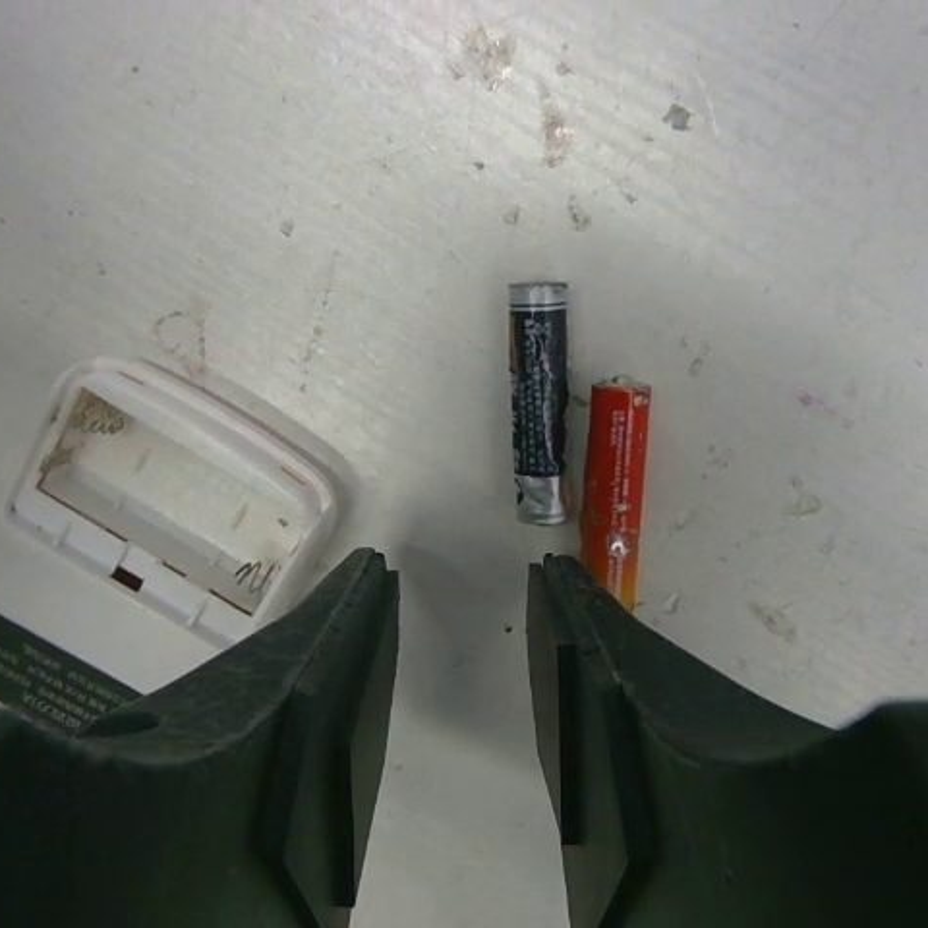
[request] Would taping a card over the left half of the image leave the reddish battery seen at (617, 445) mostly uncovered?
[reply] yes
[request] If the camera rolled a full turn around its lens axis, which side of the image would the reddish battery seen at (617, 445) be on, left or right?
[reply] right
